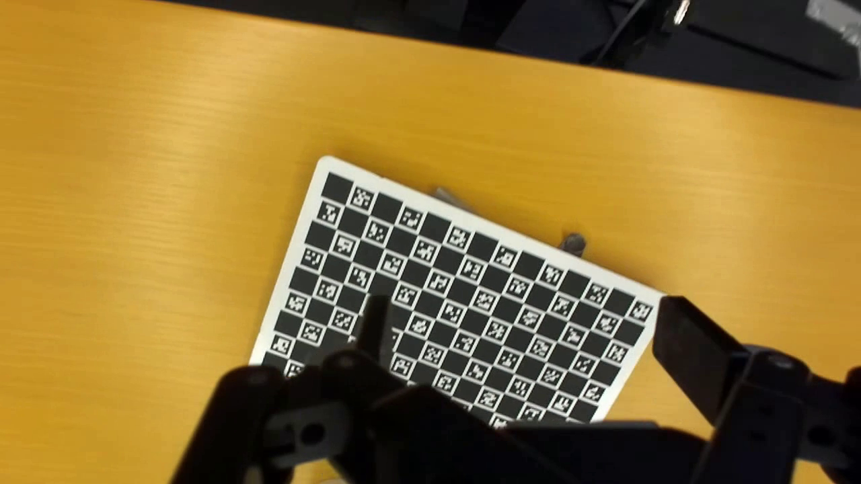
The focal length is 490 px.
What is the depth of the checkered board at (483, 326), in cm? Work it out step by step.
True size ~ 29.8 cm
Edges: (285, 258), (627, 376)
Size in the image = sqrt((627 - 285)**2 + (376 - 258)**2) = 362 px
Depth = focal length * true size / size in the image = 490 * 29.8 / 362 = 40.3 cm
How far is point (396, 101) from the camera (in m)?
0.38
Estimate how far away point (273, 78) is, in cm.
37.6
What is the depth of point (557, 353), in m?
0.41
